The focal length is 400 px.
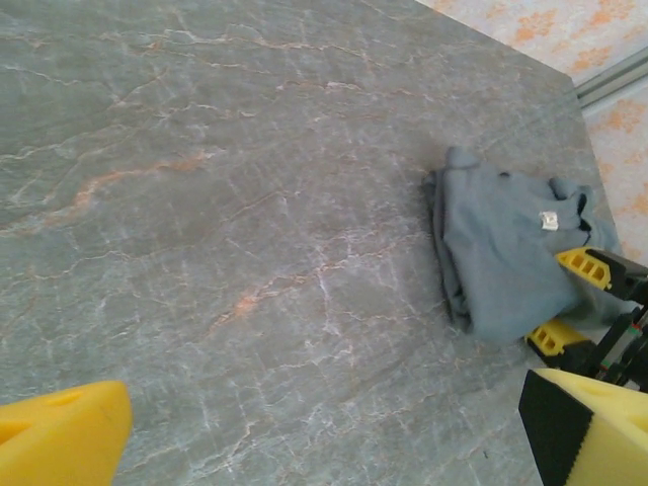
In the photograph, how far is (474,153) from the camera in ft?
1.41

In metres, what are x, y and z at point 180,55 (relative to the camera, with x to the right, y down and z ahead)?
(-0.098, -0.134, 0.280)

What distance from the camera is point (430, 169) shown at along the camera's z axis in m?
0.39

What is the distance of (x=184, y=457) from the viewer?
215mm

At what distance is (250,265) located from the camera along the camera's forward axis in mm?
265

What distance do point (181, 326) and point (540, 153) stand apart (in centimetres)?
48.5

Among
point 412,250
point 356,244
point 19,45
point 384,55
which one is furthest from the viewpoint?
point 384,55

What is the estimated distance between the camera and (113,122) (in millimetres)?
244

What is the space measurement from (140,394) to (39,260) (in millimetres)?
88

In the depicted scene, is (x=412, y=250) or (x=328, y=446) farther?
(x=412, y=250)

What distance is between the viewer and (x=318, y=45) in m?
0.35

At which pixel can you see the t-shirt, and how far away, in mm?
(500,258), 345 mm

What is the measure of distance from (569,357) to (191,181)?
1.081 feet

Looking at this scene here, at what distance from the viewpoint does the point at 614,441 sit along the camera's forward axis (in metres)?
0.07

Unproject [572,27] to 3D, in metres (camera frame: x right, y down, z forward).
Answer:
(0.335, -0.285, 0.521)

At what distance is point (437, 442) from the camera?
1.002ft

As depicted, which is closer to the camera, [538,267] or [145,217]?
[145,217]

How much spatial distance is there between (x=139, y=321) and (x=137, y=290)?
1.8cm
